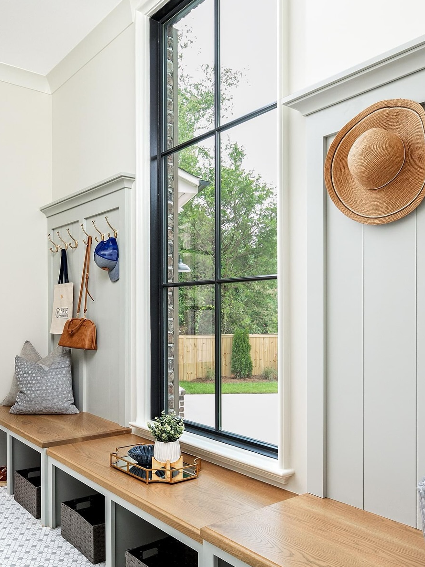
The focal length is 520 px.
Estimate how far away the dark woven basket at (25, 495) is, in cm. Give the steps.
Endpoints: (37, 466), (37, 518)
True size: about 27.0 cm
Size in the image = 518 - 466 = 52 px
Depth = focal length * true size / size in the image = 520 * 27.0 / 52 = 270.0 cm
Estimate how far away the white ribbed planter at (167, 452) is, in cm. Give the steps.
Endpoints: (153, 451), (180, 451)
True size: about 10.5 cm
Size in the image = 180 - 153 = 27 px
Depth = focal length * true size / size in the image = 520 * 10.5 / 27 = 202.2 cm
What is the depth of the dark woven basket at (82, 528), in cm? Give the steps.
Endpoints: (92, 494), (92, 563)
True size: about 29.5 cm
Size in the image = 563 - 494 = 69 px
Depth = focal length * true size / size in the image = 520 * 29.5 / 69 = 222.3 cm
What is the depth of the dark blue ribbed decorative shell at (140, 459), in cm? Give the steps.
Endpoints: (140, 444), (140, 477)
True size: about 13.8 cm
Size in the image = 477 - 444 = 33 px
Depth = focal length * true size / size in the image = 520 * 13.8 / 33 = 217.5 cm
